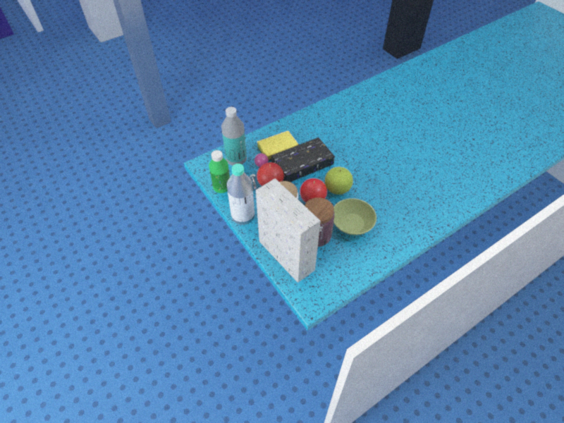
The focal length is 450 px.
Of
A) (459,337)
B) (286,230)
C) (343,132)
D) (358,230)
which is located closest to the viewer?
(286,230)

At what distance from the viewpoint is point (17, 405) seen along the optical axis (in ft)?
5.532

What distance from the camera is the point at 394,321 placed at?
93.7 centimetres

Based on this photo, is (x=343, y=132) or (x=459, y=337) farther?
(x=459, y=337)

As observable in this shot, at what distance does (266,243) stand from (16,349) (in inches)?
50.58

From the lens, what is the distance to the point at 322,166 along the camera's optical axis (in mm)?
1400

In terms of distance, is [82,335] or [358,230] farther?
[82,335]

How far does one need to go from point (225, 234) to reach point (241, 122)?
0.927 meters

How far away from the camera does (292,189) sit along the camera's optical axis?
117.9 cm

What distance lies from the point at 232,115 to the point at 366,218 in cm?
48.3

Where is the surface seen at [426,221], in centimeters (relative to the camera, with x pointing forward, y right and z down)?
(128.8, 41.3, 2.9)

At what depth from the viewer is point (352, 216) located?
129.5cm

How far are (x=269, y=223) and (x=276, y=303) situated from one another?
2.968 feet

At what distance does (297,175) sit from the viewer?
1372 millimetres

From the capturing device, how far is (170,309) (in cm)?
192.2

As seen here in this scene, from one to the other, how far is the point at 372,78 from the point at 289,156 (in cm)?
54.9

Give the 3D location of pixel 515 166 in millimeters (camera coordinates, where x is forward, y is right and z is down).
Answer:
(1421, 736, -144)

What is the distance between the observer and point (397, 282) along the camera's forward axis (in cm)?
200.2

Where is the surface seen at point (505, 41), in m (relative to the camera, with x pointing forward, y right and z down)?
(1.847, 0.916, -0.699)

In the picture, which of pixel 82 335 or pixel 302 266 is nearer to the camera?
pixel 302 266

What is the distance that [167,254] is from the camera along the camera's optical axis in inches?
82.39

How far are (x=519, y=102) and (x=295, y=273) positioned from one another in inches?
42.78

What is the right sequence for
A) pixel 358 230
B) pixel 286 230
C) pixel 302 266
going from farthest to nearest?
pixel 358 230, pixel 302 266, pixel 286 230
